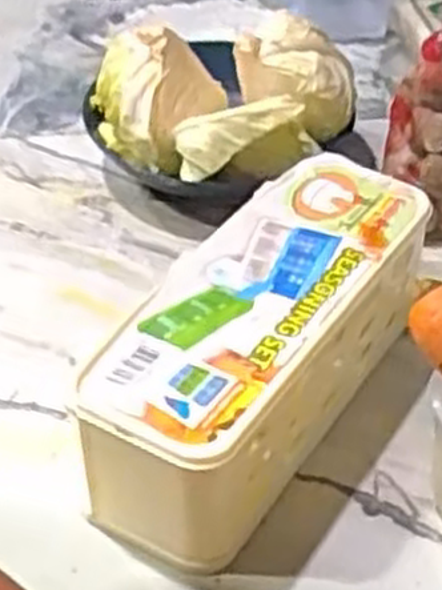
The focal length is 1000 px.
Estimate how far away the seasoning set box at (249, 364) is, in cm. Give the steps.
Edge pixels: (374, 170), (109, 534)
Actual size ≈ 25.2 cm
Size in pixels = √((374 − 109)² + (534 − 170)²) = 450 px
Depth = focal length × actual size / size in pixels = 1000 × 25.2 / 450 = 56.0 cm
